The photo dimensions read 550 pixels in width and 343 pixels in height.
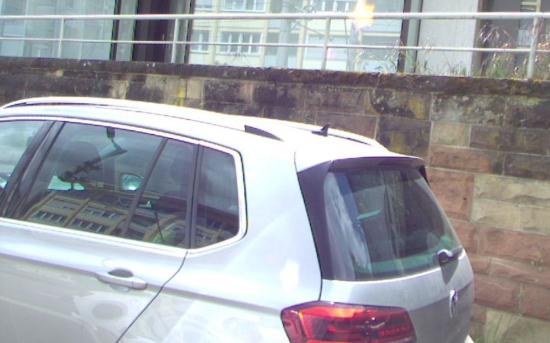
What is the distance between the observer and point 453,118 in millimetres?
4325

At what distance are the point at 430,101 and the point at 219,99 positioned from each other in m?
1.82

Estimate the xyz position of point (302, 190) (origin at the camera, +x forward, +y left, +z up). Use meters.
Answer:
(2.34, -0.10, -0.07)

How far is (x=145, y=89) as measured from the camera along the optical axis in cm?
586

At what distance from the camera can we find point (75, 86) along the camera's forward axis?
6.35m

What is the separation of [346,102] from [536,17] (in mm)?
1402

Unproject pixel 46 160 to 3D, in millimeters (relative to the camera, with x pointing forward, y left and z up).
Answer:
(2851, 991, 46)

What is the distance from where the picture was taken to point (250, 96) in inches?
207

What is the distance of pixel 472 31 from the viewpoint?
8152 mm

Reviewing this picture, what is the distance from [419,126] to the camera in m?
4.42

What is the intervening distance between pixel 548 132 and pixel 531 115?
150mm

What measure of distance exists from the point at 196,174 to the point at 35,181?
2.76ft

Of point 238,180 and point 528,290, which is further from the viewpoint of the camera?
point 528,290

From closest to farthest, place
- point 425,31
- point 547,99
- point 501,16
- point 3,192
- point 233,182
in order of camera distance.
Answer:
point 233,182, point 3,192, point 547,99, point 501,16, point 425,31

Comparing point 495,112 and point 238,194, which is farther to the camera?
point 495,112

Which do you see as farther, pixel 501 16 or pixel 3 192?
pixel 501 16

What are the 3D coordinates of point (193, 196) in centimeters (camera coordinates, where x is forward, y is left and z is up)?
(245, 31, -9)

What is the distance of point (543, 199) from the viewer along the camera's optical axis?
398 centimetres

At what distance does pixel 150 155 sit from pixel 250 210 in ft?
1.58

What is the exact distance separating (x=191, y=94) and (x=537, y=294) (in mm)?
3137

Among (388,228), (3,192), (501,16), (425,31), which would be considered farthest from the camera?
(425,31)

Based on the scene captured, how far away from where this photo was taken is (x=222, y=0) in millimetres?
9987

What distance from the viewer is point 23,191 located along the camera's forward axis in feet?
9.73
